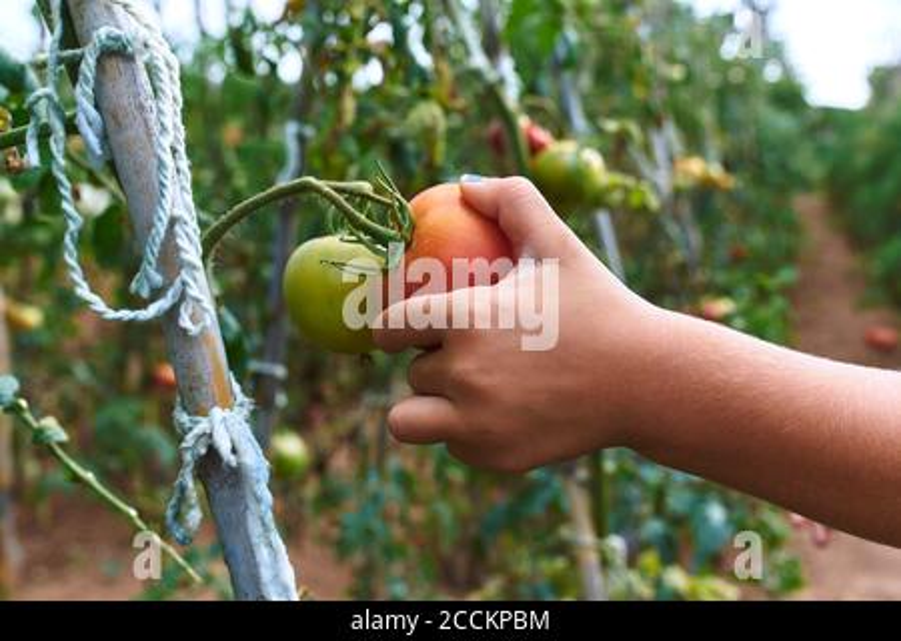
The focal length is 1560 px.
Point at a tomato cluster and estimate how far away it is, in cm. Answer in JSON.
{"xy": [351, 259], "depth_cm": 72.5}
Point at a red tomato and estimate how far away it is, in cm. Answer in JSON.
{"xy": [453, 237], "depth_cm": 71.9}
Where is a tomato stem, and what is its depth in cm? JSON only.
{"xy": [321, 191], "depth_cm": 68.4}
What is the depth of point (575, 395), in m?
0.69
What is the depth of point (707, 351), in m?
0.70
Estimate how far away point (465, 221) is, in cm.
72.4
